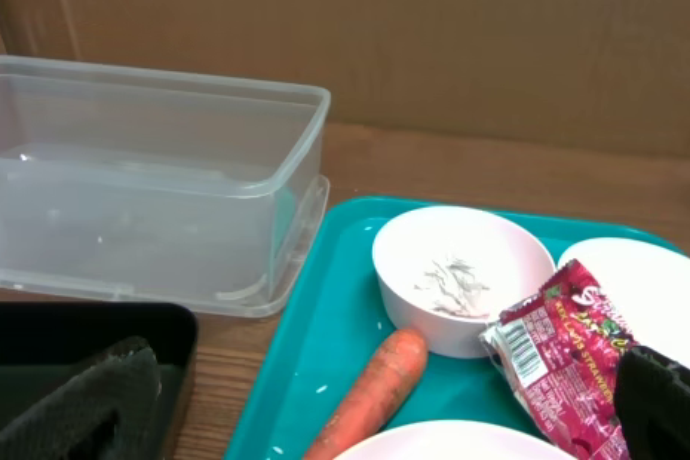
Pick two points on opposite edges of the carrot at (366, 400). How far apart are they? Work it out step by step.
True span: about 2.4 cm
Opposite edges: (351, 389), (390, 416)
Apparent span = sqrt((390 - 351)^2 + (416 - 389)^2) = 47 px
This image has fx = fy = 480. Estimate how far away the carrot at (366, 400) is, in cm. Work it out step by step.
Depth = focal length * true span / apparent span = 480 * 2.4 / 47 = 24.5 cm
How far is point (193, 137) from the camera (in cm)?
44.3
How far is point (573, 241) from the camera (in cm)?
42.0
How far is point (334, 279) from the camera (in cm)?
35.5
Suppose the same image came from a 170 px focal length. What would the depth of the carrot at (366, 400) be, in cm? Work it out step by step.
Depth = focal length * true span / apparent span = 170 * 2.4 / 47 = 8.7 cm
